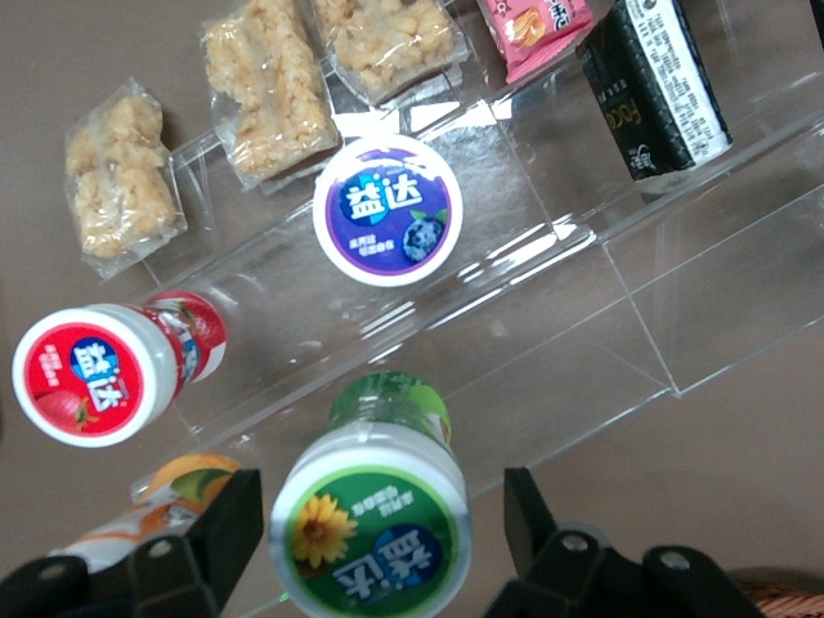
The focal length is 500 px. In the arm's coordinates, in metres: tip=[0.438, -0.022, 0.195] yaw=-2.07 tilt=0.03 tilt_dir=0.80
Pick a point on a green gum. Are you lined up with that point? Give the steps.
Green gum: at (371, 534)
Going straight down, the gripper lands at: (386, 480)
Error right in the image ≈ -0.001 m
Error up in the image ≈ -0.002 m
Image right, in the arm's axes = (cos(yaw), sin(yaw)) = (cos(-2.07), sin(-2.07)) = (-0.479, -0.878)
Image up, in the arm's axes = (-sin(yaw), cos(yaw)) = (0.878, -0.479)
Move = error right * image right + error up * image up = -0.001 * (-0.479, -0.878) + (-0.002) * (0.878, -0.479) = (-0.001, 0.002) m
New position = tip + move = (0.438, -0.022) + (-0.001, 0.002) = (0.437, -0.020) m
Distance to move = sqrt((-0.001)^2 + 0.002^2) = 0.002 m
Lined up (within 0.02 m)? 0.002 < 0.02, so yes
